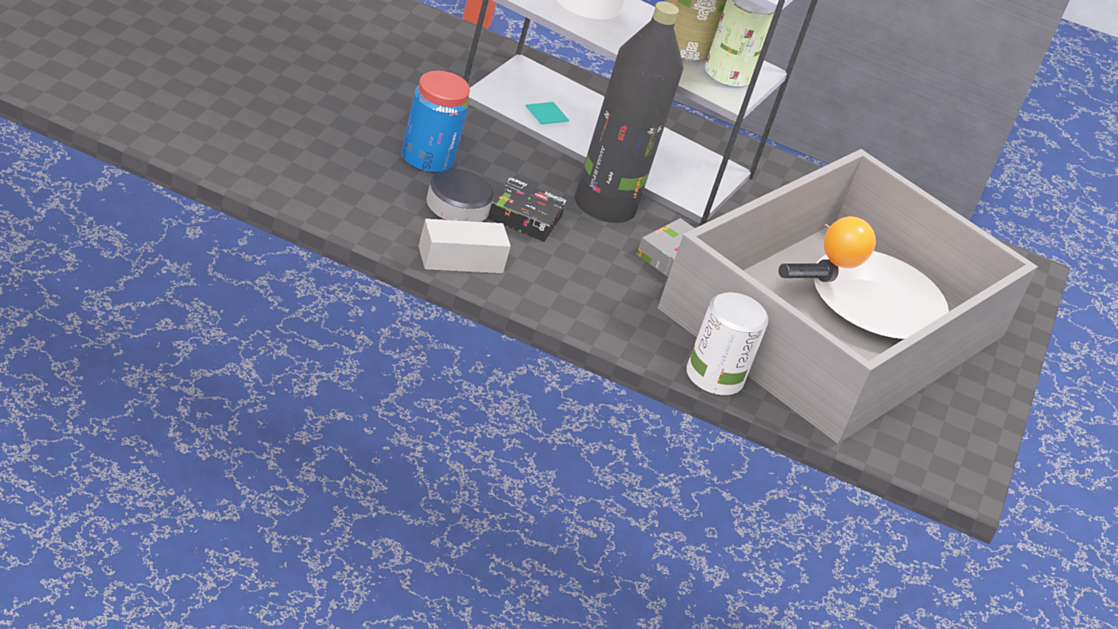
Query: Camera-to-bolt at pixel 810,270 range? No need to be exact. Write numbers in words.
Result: Two hundred sixty centimetres
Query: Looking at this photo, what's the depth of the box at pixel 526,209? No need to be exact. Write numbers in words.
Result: Two hundred sixty centimetres
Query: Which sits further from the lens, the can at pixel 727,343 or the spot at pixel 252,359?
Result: The spot at pixel 252,359
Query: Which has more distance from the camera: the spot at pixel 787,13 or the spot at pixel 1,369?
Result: The spot at pixel 787,13
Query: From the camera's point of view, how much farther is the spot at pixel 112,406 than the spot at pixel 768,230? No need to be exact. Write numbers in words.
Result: Sixty-seven centimetres
